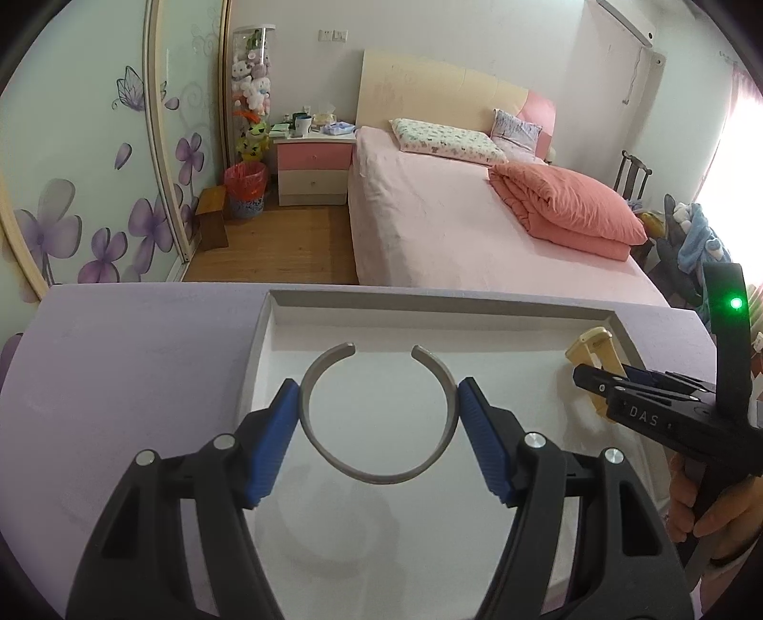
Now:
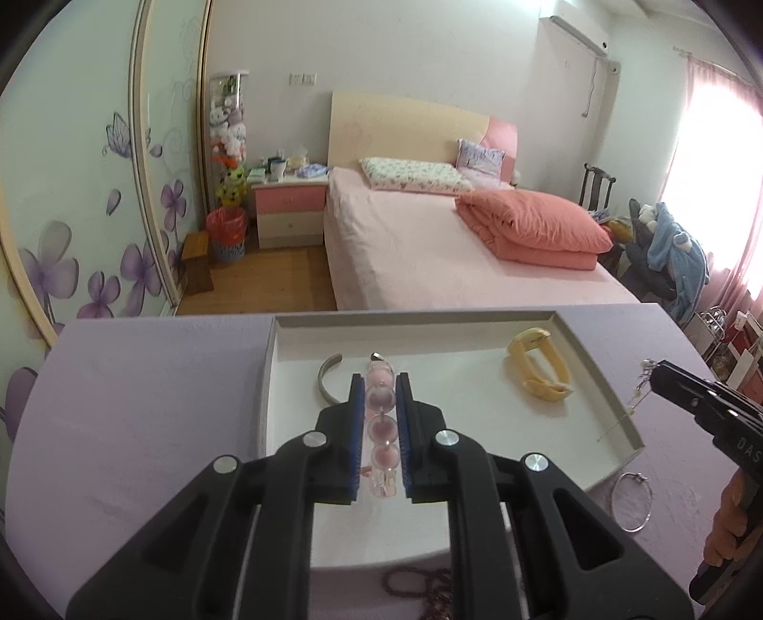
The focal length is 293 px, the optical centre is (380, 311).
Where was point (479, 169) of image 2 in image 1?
[514, 141]
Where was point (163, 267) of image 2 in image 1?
[176, 222]
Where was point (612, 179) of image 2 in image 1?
[648, 171]
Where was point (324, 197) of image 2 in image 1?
[351, 156]
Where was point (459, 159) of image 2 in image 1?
[495, 129]
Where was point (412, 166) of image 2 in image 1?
[445, 131]
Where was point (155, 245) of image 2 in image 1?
[168, 200]
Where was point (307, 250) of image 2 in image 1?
[329, 209]
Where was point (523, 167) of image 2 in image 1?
[559, 145]
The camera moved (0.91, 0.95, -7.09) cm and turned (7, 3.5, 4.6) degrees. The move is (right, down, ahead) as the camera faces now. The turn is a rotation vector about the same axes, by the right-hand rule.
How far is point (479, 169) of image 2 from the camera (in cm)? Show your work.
In image 1: (514, 141)
Lens distortion: too large to triangulate
Estimated depth ≈ 189.0 cm
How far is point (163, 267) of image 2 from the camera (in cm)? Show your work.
In image 1: (176, 222)
Lens distortion: too large to triangulate
Estimated depth ≈ 113.6 cm
